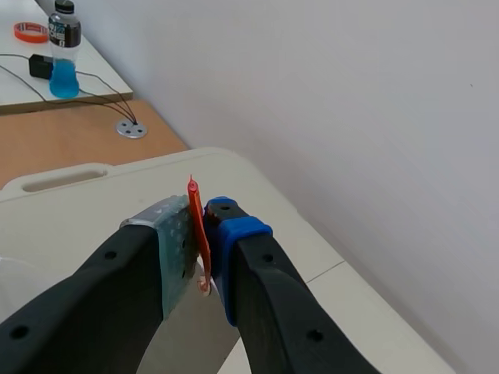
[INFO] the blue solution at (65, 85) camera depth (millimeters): 960
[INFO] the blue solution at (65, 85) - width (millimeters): 61
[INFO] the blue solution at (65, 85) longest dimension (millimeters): 93
